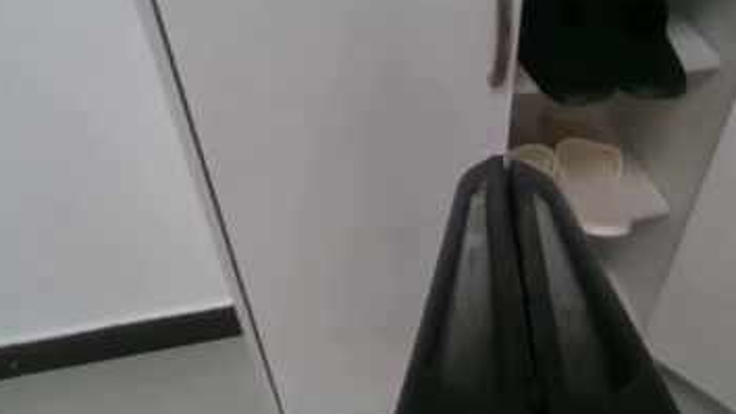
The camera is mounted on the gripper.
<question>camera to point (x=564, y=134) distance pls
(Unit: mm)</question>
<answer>Roughly 966 mm</answer>
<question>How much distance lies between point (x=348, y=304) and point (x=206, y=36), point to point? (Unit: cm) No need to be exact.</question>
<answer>Roughly 35 cm</answer>
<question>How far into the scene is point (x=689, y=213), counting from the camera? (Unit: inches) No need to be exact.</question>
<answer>Roughly 32 in</answer>
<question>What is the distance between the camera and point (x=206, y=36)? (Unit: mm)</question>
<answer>Roughly 501 mm</answer>
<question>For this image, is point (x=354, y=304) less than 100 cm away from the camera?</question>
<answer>Yes</answer>
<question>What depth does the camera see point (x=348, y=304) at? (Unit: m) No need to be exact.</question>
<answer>Roughly 0.75 m</answer>
